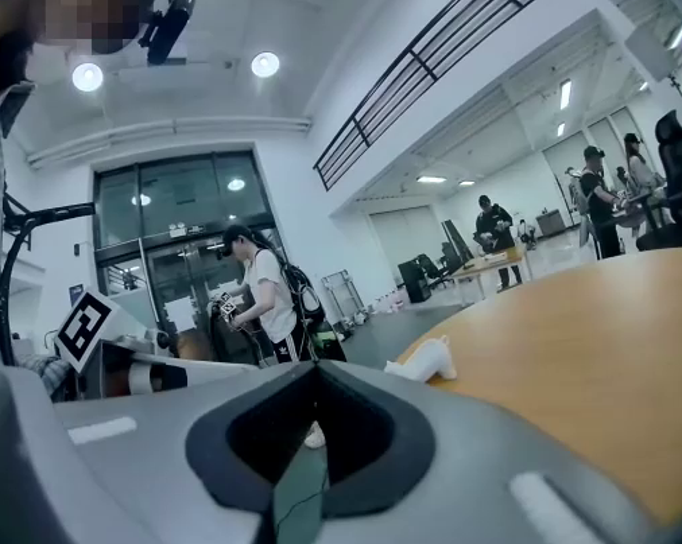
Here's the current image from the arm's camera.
[request] Range to the spot at (359, 135)? (Unit: feet)
[reply] 11.7 feet
[request] Tell me the distance from the viewpoint to the spot at (295, 160). (Unit: feet)
[reply] 14.9 feet
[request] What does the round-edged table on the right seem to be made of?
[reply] Wood or wood laminate
[request] nearer the camera? the spot at (293, 139) or the spot at (228, 96)
[reply] the spot at (228, 96)
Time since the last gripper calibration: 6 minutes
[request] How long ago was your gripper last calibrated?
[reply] It was last calibrated 6 minutes ago.
[request] Is it the toy at (423, 360) or the spot at (413, 271) that's closer to the camera?
[reply] the toy at (423, 360)
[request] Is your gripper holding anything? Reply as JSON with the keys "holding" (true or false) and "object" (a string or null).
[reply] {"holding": false, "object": null}
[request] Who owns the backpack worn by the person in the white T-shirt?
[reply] I can't tell from the photo who owns the backpack.
